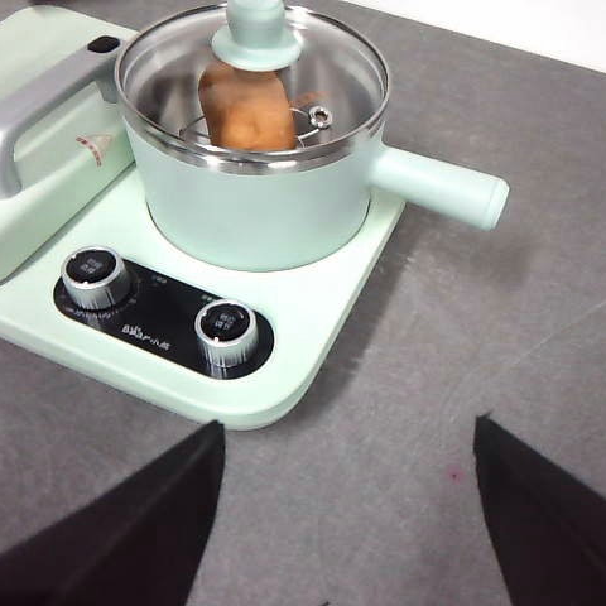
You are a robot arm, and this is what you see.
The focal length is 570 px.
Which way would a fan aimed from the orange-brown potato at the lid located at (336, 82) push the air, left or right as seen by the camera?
right
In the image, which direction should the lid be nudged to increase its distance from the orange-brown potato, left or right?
right
